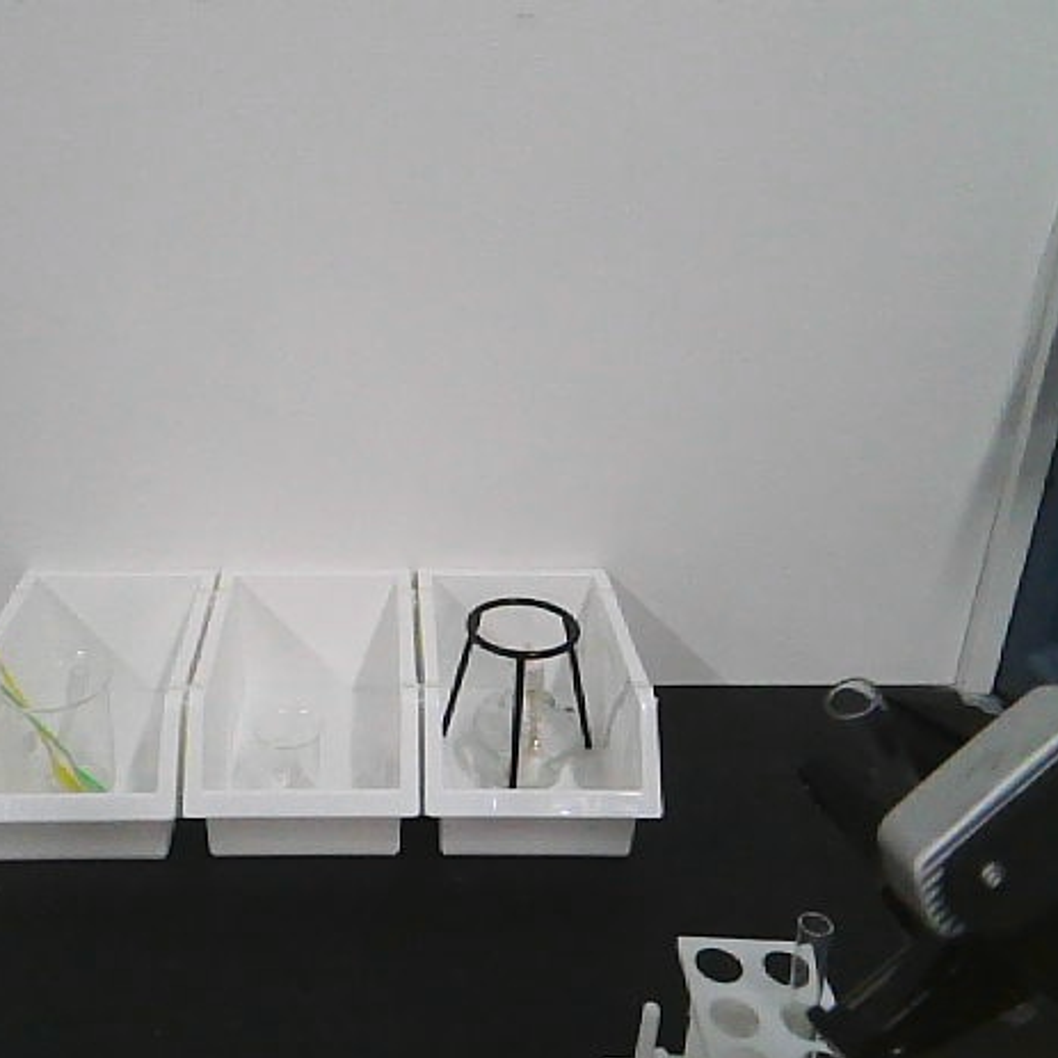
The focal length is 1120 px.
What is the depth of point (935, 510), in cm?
90.5
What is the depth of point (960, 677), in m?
0.953
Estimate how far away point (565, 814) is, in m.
0.733
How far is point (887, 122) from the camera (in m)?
0.783
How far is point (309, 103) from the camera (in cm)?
77.0
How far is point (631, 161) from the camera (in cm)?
79.1
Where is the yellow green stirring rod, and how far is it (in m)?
(65, 766), 0.834 m
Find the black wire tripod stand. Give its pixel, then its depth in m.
(474, 643), 0.920 m
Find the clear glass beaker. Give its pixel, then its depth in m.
(69, 684), 0.924 m
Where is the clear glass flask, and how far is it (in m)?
(524, 734), 0.839 m
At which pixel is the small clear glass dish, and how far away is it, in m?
(286, 739), 0.878 m
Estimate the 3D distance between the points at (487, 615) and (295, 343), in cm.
26.7
